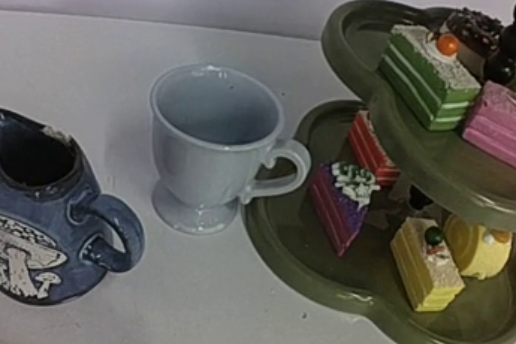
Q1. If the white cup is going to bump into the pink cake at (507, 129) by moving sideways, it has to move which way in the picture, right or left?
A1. Right

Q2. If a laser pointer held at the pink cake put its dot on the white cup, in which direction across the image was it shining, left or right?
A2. Left

